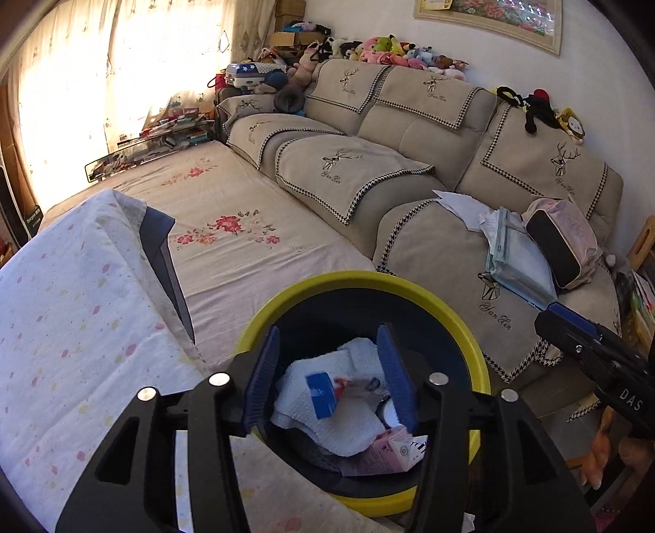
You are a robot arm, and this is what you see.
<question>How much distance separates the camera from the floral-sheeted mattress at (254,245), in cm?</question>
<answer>Around 99.2 centimeters</answer>
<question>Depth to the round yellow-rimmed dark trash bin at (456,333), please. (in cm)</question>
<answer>Around 23.3 centimeters</answer>
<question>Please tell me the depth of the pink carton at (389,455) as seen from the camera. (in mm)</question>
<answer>Around 177 millimeters</answer>
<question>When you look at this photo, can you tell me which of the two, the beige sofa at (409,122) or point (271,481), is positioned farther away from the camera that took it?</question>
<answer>The beige sofa at (409,122)</answer>
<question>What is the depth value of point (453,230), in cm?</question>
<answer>Around 71.4 centimeters</answer>
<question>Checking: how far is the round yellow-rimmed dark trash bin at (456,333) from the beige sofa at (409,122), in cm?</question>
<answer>Around 132.8 centimeters</answer>
